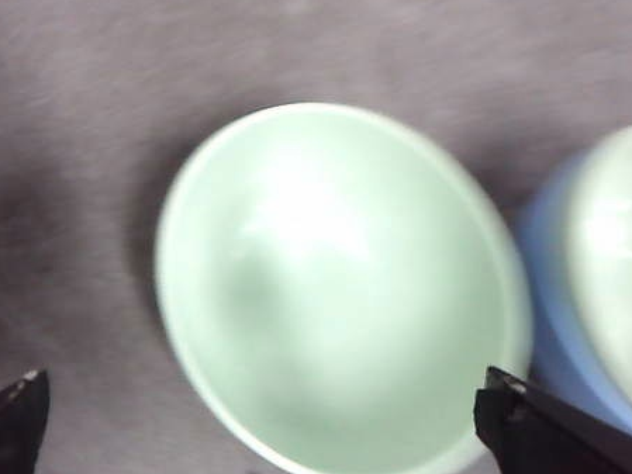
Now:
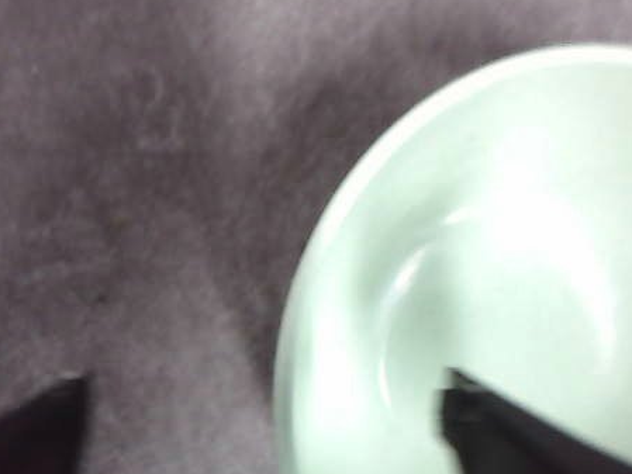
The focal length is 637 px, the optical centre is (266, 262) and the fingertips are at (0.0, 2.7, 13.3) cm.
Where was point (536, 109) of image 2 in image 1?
[294, 142]
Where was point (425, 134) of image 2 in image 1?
[228, 151]
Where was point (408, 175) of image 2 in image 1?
[224, 182]
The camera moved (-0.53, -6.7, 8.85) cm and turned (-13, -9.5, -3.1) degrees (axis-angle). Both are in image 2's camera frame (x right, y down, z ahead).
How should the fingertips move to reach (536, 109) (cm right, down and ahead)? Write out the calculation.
In image 1: (294, 142)
Lens distortion: small
With the camera's turn undone = (294, 142) rotated by (13, 9.5, 3.1) degrees = (419, -17)
Shift in y = -17 - 109 = -126 px
Pixels from centre = -17 - 262 = -279 px
Depth = (focal length * move down - pixels from centre * move ahead) / shift = (637 * (-6.7) - (-279) * 8.85) / (-126) = (-4267.9 - (-2469.15)) / (-126) = -1798.75 / (-126) = 14.3 cm
Right of the camera = (x - centre x) * depth / focal length = (536 - 266) * 14.3 / 637 = 6.1 cm
Down from the camera = (y - centre y) * depth / focal length = (109 - 262) * 14.3 / 637 = -3.4 cm
Offset = (right, down, depth) - fingertips = (6.1, -3.4, 14.3) - (0.0, 2.7, 13.3) = (6.1, -6.1, 1.0) cm
Between the fingers? no
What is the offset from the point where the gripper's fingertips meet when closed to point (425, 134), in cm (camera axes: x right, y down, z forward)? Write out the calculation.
In image 1: (228, 151)
Lens distortion: small
With the camera's turn undone = (228, 151) rotated by (13, 9.5, 3.1) degrees = (346, -7)
Shift in y = -7 - 134 = -141 px
Pixels from centre = -7 - 262 = -269 px
Depth = (focal length * move down - pixels from centre * move ahead) / shift = (637 * (-6.7) - (-269) * 8.85) / (-141) = (-4267.9 - (-2380.65)) / (-141) = -1887.25 / (-141) = 13.4 cm
Right of the camera = (x - centre x) * depth / focal length = (425 - 266) * 13.4 / 637 = 3.3 cm
Down from the camera = (y - centre y) * depth / focal length = (134 - 262) * 13.4 / 637 = -2.7 cm
Offset = (right, down, depth) - fingertips = (3.3, -2.7, 13.4) - (0.0, 2.7, 13.3) = (3.3, -5.4, 0.1) cm
Between the fingers? no
